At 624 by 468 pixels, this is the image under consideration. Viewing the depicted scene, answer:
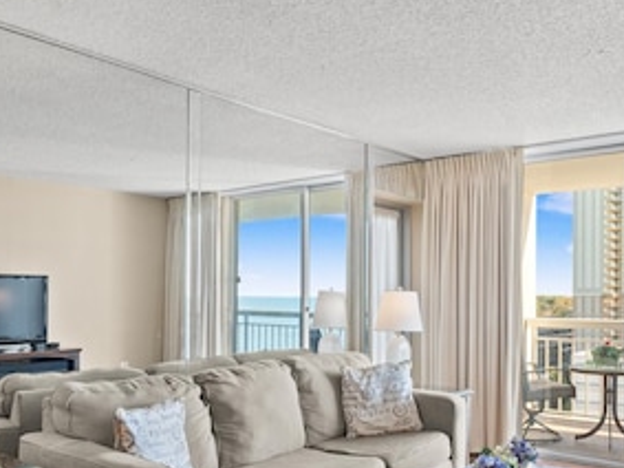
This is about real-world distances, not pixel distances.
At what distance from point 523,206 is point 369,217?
122 cm

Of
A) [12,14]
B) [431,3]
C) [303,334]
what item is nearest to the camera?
[431,3]

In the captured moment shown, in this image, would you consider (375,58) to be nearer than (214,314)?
Yes

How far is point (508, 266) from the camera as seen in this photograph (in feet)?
15.3

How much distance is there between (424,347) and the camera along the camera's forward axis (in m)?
5.11

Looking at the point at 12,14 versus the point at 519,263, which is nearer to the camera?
the point at 12,14

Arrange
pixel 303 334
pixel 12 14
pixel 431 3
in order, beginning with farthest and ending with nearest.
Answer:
1. pixel 303 334
2. pixel 12 14
3. pixel 431 3

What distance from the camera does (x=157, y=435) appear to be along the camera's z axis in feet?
8.49

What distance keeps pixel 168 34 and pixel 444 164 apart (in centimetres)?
274

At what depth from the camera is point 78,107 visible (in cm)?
356

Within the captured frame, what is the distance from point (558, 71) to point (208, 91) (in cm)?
196

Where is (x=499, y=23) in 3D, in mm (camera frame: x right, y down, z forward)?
(803, -884, 2621)

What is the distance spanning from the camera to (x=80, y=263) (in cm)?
343

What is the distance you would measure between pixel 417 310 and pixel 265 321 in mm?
1138

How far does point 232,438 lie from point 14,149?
5.73 ft

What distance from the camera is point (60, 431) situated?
283cm

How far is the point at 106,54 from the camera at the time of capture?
133 inches

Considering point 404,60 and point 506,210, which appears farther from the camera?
point 506,210

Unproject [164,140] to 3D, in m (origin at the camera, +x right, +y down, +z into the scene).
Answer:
(-0.78, -0.50, 3.74)

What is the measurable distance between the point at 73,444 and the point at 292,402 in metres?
1.12

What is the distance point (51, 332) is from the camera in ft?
10.8

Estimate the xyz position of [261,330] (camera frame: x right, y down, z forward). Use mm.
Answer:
(-304, 640, 4159)

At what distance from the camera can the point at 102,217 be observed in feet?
11.6
